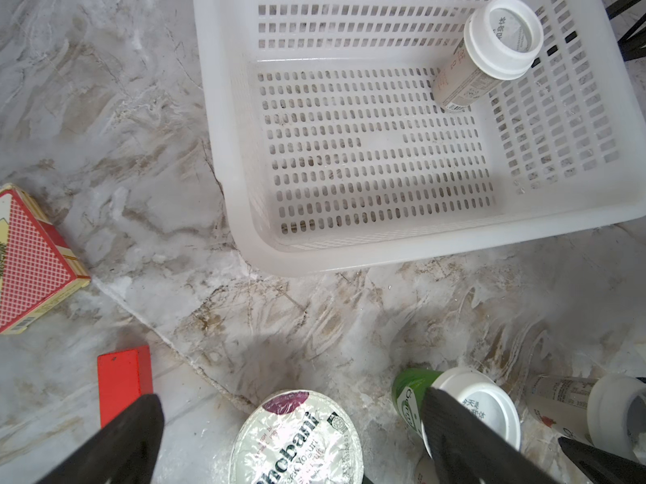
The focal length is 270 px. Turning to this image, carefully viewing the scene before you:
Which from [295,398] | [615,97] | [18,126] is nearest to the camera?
[295,398]

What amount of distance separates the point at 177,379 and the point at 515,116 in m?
0.412

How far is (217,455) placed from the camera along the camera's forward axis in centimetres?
21.3

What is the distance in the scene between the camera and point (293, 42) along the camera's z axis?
28.1 cm

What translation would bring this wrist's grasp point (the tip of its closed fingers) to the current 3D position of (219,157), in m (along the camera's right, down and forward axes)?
(-0.053, -0.101, 0.067)

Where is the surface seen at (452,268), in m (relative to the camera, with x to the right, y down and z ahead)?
(0.136, 0.028, 0.308)

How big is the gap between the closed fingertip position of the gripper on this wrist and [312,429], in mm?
119

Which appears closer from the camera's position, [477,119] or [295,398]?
[295,398]

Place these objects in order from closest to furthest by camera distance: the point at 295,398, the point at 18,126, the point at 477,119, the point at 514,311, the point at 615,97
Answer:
the point at 295,398, the point at 18,126, the point at 615,97, the point at 514,311, the point at 477,119

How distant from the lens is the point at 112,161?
234 millimetres

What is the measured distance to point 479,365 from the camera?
0.968 ft

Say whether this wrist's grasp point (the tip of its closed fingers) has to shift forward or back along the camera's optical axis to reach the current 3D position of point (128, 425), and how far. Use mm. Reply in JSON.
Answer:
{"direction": "back", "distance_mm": 23}

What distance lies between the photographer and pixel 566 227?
21.2cm

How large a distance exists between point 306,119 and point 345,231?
0.118 meters

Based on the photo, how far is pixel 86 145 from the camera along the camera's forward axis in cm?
23.0

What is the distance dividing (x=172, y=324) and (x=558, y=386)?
14.86 inches

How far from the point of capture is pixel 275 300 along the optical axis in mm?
250

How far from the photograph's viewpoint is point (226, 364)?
0.749 ft

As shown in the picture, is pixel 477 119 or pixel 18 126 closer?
pixel 18 126

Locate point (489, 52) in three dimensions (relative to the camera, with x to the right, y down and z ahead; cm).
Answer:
(14.2, -15.4, 25.8)

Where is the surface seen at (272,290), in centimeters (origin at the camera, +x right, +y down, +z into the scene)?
(-4.9, 4.4, 25.1)

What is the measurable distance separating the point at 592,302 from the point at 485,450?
0.391m

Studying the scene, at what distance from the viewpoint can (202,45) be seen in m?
0.169

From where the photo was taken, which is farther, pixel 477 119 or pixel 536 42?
pixel 477 119

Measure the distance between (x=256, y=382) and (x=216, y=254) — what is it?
0.373ft

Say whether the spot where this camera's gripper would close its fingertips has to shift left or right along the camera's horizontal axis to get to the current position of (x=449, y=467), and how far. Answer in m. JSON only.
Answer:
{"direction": "right", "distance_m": 0.048}

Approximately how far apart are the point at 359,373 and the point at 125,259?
0.769ft
